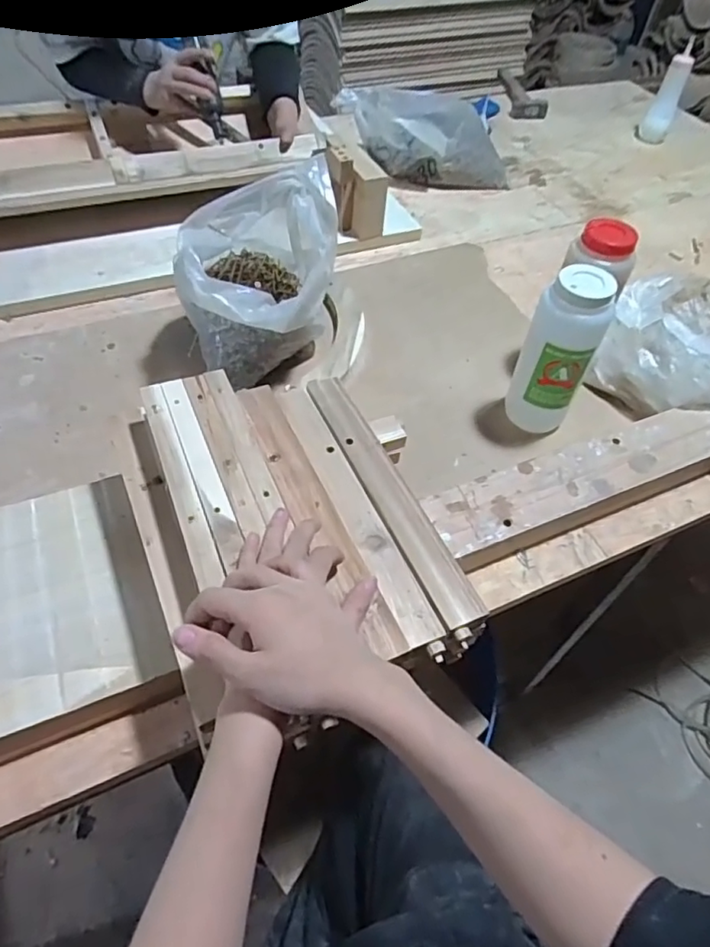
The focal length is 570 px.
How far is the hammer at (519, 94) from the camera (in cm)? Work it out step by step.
Edges: (497, 74), (546, 115)
Real span parallel to the image plane ≈ 16.6 cm
Span in pixels = √((546 - 497)² + (115 - 74)²) = 64 px
Depth = focal length × real span / span in pixels = 570 × 16.6 / 64 = 147.8 cm
